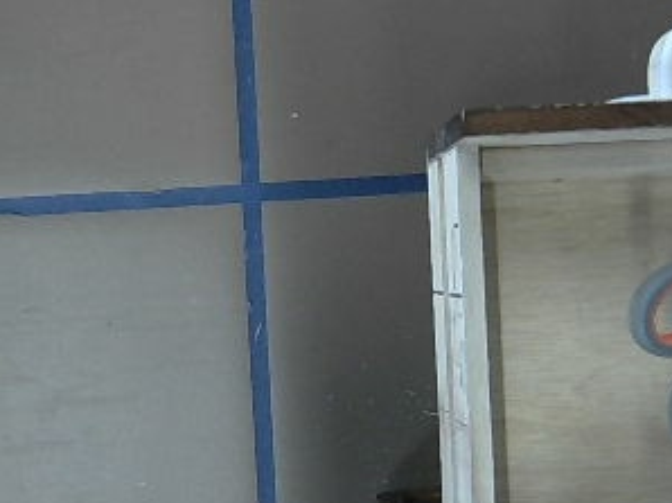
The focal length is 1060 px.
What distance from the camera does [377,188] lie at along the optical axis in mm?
551

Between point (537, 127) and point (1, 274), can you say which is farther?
point (1, 274)

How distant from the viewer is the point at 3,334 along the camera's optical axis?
54.0 cm

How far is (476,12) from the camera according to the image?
54.8 cm

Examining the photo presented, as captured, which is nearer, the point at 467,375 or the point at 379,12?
the point at 467,375

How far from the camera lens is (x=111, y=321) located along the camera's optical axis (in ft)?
1.786

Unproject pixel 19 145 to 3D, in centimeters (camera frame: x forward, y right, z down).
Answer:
(53.2, -16.3, -5.5)

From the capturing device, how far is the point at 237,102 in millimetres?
541

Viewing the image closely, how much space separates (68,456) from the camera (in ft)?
1.800

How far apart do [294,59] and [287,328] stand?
0.139 meters

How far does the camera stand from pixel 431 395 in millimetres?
563

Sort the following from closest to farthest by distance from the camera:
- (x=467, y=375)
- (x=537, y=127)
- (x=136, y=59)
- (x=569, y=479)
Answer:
(x=537, y=127) < (x=467, y=375) < (x=569, y=479) < (x=136, y=59)

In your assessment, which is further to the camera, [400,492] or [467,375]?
[400,492]

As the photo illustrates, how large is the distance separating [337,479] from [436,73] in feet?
0.717

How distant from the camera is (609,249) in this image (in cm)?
44.9

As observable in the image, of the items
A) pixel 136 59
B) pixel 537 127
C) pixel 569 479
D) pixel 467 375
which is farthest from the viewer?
pixel 136 59

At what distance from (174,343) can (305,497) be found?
0.108 meters

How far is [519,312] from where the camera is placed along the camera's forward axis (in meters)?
0.445

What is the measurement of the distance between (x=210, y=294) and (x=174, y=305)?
20 mm

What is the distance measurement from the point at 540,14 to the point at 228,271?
20.5 cm

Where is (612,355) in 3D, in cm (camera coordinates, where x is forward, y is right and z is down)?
(44.7, 11.3, 4.3)

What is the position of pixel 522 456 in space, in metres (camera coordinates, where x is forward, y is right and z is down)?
(0.443, 0.076, 0.085)

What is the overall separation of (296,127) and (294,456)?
0.570 feet
